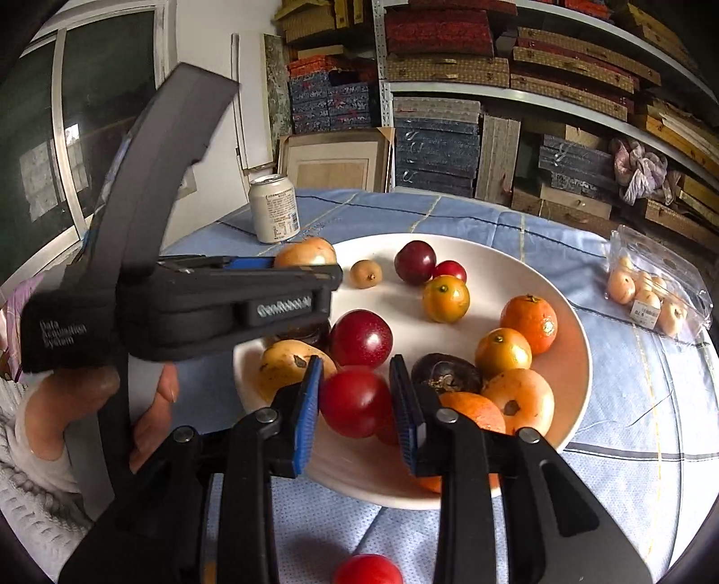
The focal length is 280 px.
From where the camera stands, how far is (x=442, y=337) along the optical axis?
20.5cm

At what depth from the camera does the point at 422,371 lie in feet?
0.50

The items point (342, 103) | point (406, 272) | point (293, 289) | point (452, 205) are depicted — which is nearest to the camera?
point (293, 289)

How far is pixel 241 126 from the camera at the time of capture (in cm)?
115.6

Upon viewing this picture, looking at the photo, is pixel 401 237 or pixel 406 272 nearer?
pixel 406 272

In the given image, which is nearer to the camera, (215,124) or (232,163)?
(215,124)

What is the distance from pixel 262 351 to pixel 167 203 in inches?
5.19

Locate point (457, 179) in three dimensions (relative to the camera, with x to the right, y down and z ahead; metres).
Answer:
(0.463, -0.527, 1.117)

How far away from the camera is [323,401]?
105 millimetres

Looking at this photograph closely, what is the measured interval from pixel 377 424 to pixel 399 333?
116mm

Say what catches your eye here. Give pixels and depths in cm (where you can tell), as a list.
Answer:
- bench (620, 404)
- red plum (355, 401): 10.0 cm
- white plate (570, 314): 16.8 cm
- red fruit (368, 568)

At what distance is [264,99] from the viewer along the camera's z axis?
117.6cm

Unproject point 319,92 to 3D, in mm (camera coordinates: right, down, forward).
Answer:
(-197, -1114, 1207)

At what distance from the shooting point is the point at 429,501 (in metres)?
0.09

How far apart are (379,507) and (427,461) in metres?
0.09

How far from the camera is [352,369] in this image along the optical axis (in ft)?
0.36

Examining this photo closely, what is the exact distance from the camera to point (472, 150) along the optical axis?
39.49 inches

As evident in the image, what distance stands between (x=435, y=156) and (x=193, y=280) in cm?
127.8
